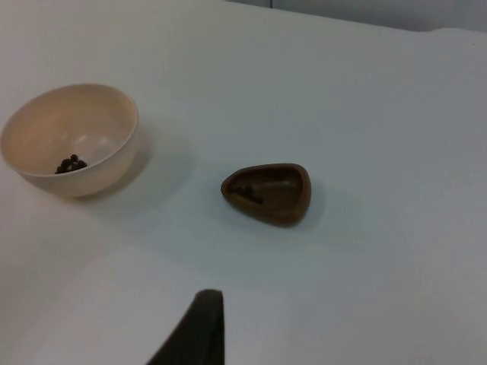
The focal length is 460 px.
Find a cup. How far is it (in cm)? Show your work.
Pixel: (268, 191)
Endpoints: (222, 195), (310, 195)
Apparent size = 310 - 222 = 88 px
True size ≈ 9.2 cm
Distance = focal length × true size / apparent size = 460 × 9.2 / 88 = 48.1 cm
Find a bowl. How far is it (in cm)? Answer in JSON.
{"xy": [70, 125], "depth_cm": 56.0}
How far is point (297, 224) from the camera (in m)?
0.477
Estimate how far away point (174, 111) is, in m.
0.607
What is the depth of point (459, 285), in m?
0.422
